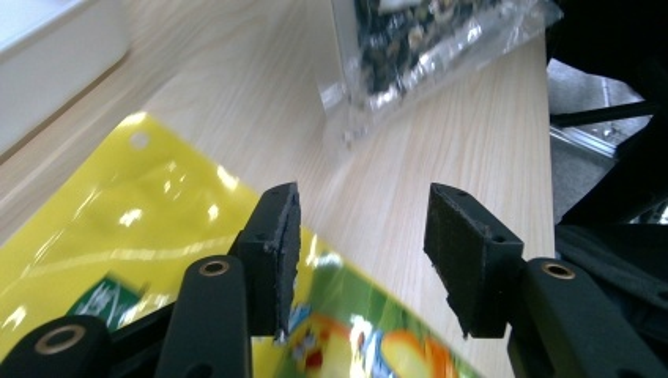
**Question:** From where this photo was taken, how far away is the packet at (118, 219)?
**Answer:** 14.1 cm

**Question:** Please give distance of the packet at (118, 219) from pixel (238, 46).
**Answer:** 14.6 cm

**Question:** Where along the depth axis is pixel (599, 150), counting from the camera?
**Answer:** 128.8 cm

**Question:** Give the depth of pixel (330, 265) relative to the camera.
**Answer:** 15.3 cm

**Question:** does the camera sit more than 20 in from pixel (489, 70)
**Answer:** no

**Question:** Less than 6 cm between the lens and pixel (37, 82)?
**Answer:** no

